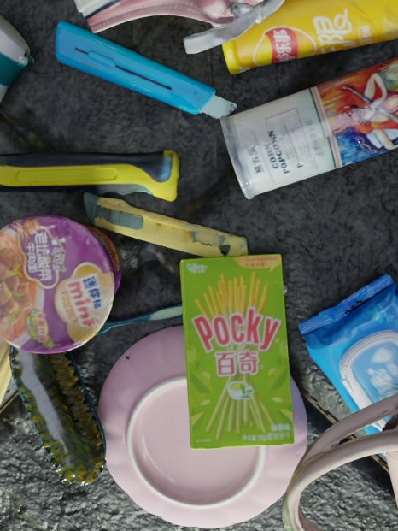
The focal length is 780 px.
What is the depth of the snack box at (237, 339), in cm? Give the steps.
Edge pixels: (231, 256), (242, 447)
Physical size across the line of sight ≈ 15.8 cm
Apparent size = √((242 - 231)² + (447 - 256)²) = 191 px
Distance from the camera = focal length × physical size / apparent size = 780 × 15.8 / 191 = 64.5 cm
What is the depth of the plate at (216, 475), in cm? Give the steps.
Edge pixels: (100, 421), (307, 421)
Physical size across the line of sight ≈ 18.3 cm
Apparent size = 307 - 100 = 207 px
Distance from the camera = focal length × physical size / apparent size = 780 × 18.3 / 207 = 69.0 cm
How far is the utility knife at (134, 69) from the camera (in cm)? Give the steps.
Edge pixels: (55, 37), (231, 113)
Physical size across the line of sight ≈ 16.2 cm
Apparent size = √((231 - 55)² + (113 - 37)²) = 192 px
Distance from the camera = focal length × physical size / apparent size = 780 × 16.2 / 192 = 65.8 cm
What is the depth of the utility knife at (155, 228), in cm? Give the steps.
Edge pixels: (83, 204), (246, 254)
Physical size across the line of sight ≈ 14.8 cm
Apparent size = √((246 - 83)² + (254 - 204)²) = 170 px
Distance from the camera = focal length × physical size / apparent size = 780 × 14.8 / 170 = 67.9 cm
